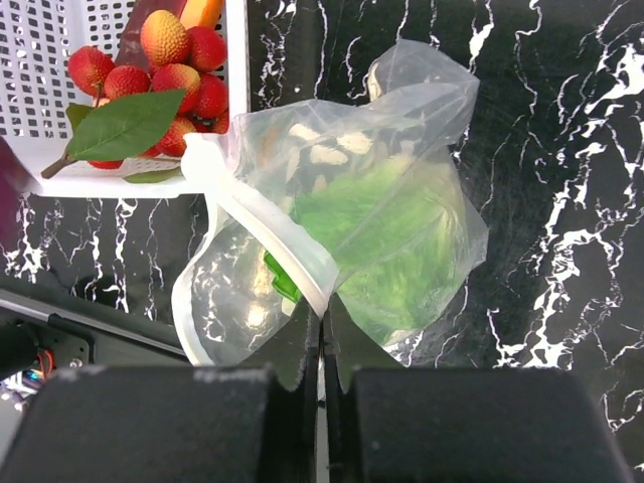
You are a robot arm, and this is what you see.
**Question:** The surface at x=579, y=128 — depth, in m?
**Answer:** 0.338

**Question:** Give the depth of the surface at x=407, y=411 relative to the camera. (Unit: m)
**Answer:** 0.031

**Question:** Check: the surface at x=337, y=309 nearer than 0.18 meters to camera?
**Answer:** yes

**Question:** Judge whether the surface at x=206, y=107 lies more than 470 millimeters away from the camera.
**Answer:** no

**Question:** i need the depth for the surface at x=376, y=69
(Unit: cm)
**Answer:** 36.2

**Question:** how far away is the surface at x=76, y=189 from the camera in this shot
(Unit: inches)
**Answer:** 13.2

